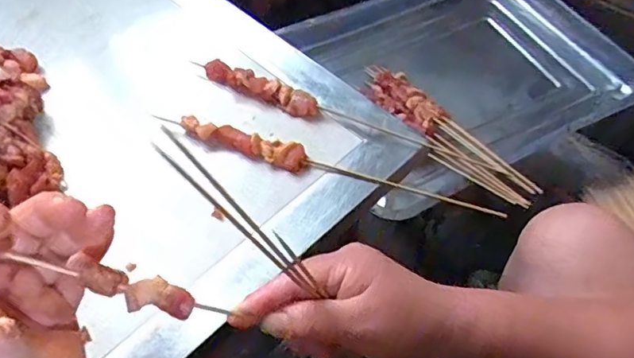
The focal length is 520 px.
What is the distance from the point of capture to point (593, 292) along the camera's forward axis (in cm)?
41.5

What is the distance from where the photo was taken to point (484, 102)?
81.0cm

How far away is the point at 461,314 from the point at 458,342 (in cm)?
1.7

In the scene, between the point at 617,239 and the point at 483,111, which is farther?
the point at 483,111

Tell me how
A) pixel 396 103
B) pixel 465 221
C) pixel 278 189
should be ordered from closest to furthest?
pixel 278 189
pixel 465 221
pixel 396 103

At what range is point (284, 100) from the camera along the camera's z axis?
44.6 centimetres

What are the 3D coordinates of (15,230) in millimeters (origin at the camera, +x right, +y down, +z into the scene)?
(-148, 25, 256)

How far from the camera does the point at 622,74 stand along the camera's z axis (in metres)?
0.728

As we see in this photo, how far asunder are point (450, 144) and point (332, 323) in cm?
40.3

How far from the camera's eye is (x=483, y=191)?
574 mm

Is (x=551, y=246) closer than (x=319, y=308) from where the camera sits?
No

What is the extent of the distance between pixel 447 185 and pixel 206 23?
0.305 m

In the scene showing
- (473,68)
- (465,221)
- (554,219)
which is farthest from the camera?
(473,68)

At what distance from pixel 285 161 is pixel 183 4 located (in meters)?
0.238

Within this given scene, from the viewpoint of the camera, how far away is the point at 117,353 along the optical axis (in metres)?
0.334

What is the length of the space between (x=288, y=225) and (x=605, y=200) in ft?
1.626

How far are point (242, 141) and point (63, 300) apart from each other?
18.4 centimetres

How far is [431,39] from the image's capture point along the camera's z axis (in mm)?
758

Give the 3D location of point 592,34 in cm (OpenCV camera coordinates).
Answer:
(41.9, -21.9, 80.4)

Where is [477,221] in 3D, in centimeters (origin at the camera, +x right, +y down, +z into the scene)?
(18.1, 4.8, 59.2)

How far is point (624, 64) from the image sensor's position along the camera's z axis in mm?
732

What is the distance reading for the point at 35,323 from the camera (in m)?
0.256

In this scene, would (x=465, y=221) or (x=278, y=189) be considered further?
(x=465, y=221)
